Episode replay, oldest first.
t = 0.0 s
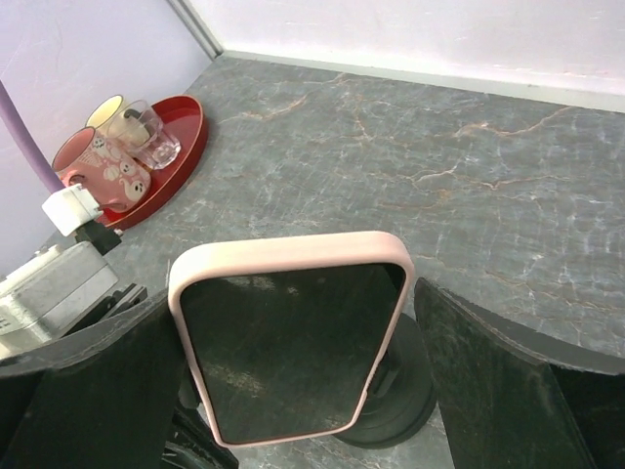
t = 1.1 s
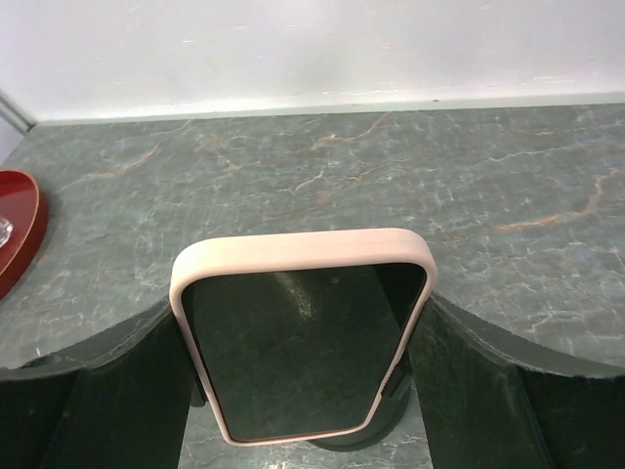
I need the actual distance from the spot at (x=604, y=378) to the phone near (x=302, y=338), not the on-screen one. 0.088 m.
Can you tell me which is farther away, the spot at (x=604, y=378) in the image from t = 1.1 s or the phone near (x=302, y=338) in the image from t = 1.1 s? The phone near (x=302, y=338) in the image from t = 1.1 s.
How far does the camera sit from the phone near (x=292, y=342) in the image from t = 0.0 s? 0.137 m.
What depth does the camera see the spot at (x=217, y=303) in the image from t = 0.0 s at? 0.117 m.
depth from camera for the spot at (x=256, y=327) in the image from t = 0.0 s 0.127 m.
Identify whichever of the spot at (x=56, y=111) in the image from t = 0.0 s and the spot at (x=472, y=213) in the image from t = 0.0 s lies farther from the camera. The spot at (x=56, y=111) in the image from t = 0.0 s.
